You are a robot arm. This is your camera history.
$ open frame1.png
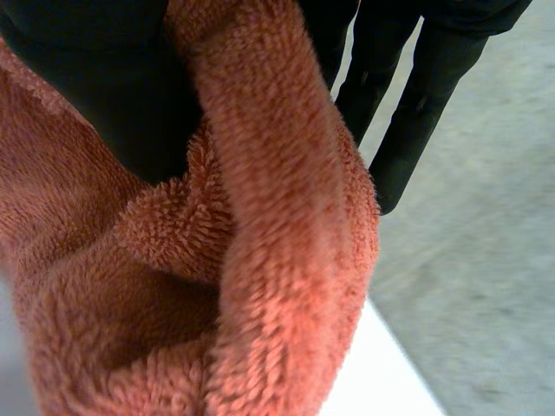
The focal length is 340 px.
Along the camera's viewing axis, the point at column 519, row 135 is 57.0 cm out.
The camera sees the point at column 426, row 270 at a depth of 58.9 cm.
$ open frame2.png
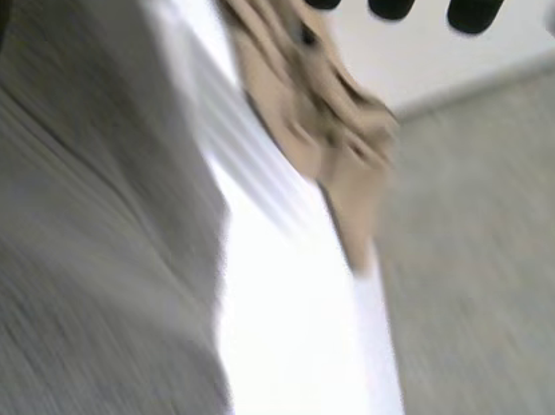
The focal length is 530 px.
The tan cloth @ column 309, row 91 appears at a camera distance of 51.6 cm.
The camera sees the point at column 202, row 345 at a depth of 27.3 cm.
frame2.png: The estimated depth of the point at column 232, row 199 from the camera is 36.2 cm.
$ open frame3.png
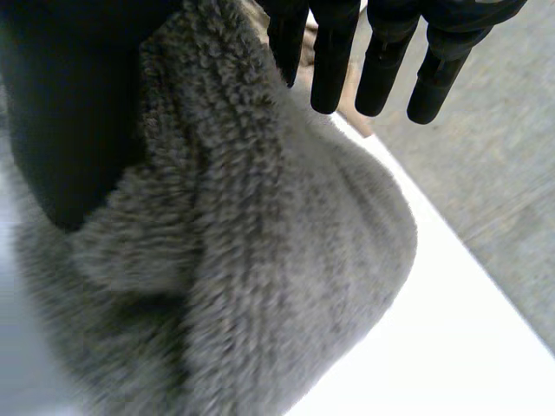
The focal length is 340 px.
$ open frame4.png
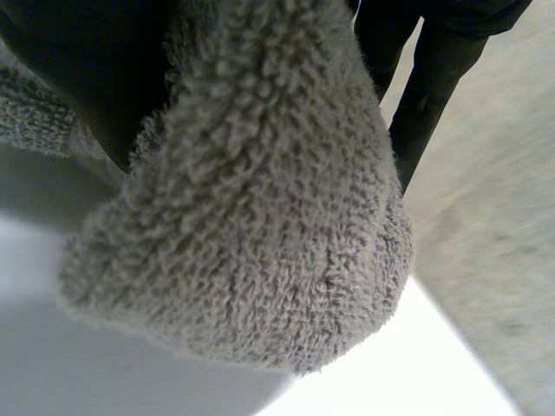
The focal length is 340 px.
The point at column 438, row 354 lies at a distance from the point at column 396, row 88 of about 49.8 cm.
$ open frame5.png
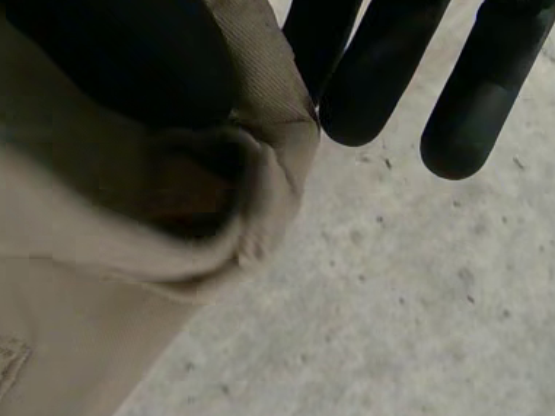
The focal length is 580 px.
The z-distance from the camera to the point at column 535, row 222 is 53.3 cm.
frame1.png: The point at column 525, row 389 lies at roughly 48.0 cm from the camera.
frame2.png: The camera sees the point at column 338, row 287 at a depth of 53.8 cm.
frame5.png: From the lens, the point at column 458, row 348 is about 51.6 cm away.
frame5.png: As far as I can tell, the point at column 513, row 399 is 49.8 cm from the camera.
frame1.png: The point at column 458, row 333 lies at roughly 53.8 cm from the camera.
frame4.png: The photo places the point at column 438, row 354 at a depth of 38.7 cm.
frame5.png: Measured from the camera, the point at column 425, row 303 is 53.0 cm away.
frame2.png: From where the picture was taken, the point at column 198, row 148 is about 33.9 cm away.
